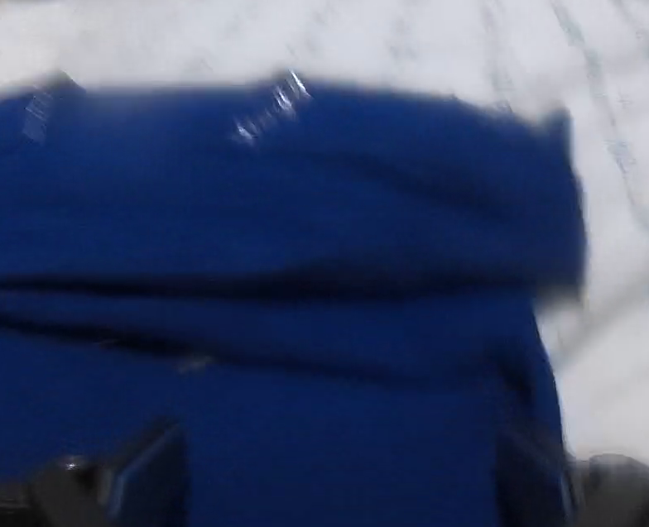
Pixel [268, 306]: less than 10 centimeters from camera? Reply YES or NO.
NO
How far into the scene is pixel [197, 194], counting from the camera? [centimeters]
25.4 centimeters
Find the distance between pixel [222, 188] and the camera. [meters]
0.256 meters
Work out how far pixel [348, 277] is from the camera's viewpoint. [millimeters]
201 millimeters
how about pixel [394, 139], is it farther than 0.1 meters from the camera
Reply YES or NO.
YES
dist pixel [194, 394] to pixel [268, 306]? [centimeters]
3.8 centimeters
